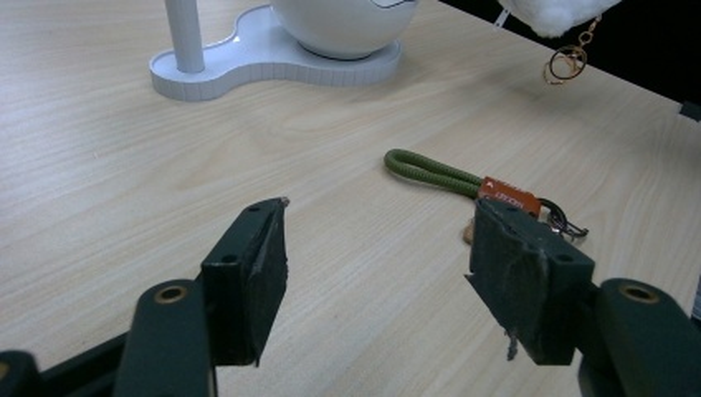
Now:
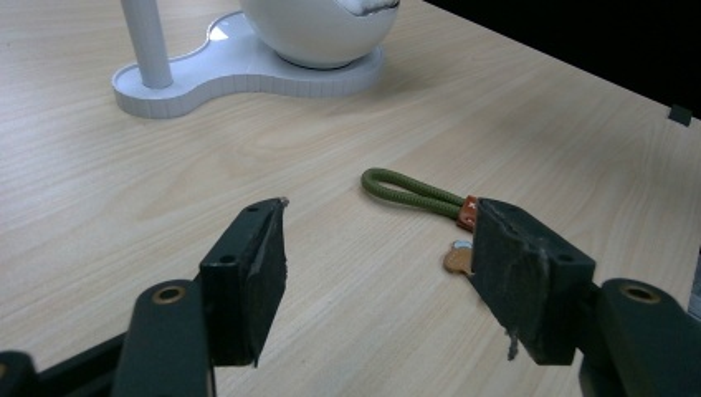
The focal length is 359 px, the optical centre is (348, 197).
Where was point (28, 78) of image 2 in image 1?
[71, 63]
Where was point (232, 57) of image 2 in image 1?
[259, 46]
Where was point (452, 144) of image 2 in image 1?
[468, 131]
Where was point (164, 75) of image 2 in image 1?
[197, 61]
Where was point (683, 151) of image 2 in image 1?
[695, 143]
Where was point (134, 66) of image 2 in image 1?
[170, 53]
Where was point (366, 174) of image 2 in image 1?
[389, 154]
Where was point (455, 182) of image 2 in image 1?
[474, 164]
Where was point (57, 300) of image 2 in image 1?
[110, 255]
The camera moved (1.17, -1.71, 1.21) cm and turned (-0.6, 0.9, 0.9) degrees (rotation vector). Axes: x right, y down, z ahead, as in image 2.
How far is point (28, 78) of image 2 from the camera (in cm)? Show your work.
Same point in image 1: (71, 63)
Lens distortion: small
Corrected for the turn = (71, 63) rotated by (0.6, -0.9, -0.9) degrees = (59, 61)
Disparity in x = 59 - 28 = 31 px
Pixels from centre = 59 - 348 = -289 px
Depth = (focal length * move right - pixels from centre * move ahead) / disparity = (359 * 1.17 - (-289) * 1.21) / 31 = (420.03 - (-349.69)) / 31 = 769.72 / 31 = 24.8 cm
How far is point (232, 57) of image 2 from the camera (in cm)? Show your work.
Same point in image 1: (259, 46)
Lens distortion: small
Corrected for the turn = (259, 46) rotated by (0.6, -0.9, -0.9) degrees = (250, 42)
Disparity in x = 250 - 232 = 18 px
Pixels from centre = 250 - 348 = -98 px
Depth = (focal length * move right - pixels from centre * move ahead) / disparity = (359 * 1.17 - (-98) * 1.21) / 18 = (420.03 - (-118.58)) / 18 = 538.61 / 18 = 29.9 cm
